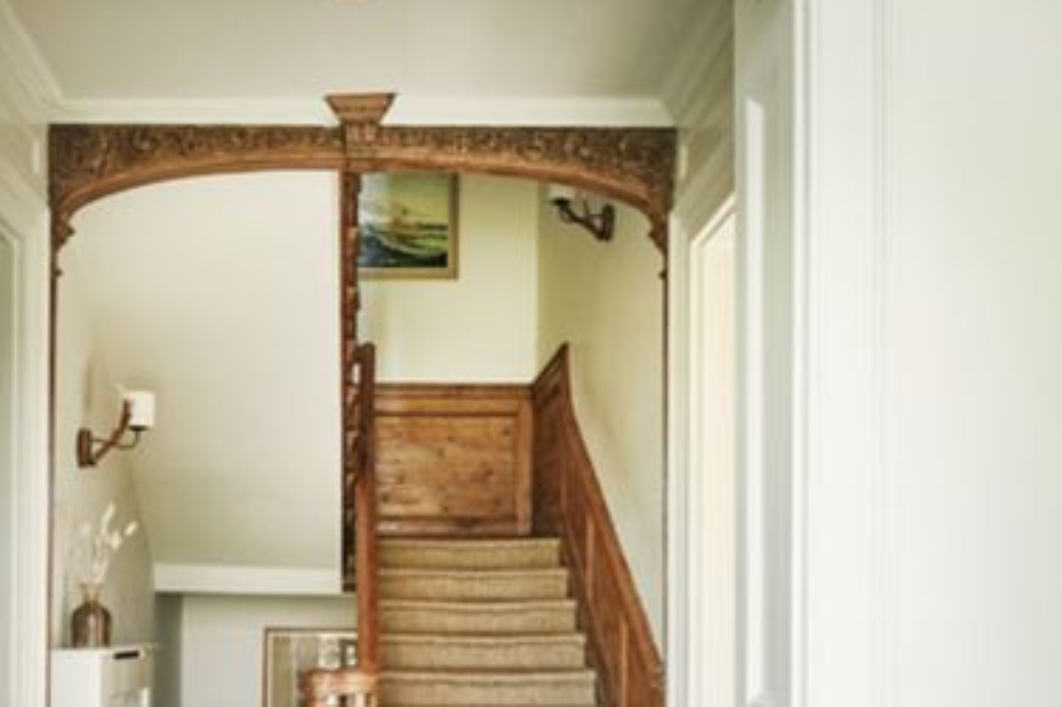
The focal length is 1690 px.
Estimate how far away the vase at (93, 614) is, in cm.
569.5
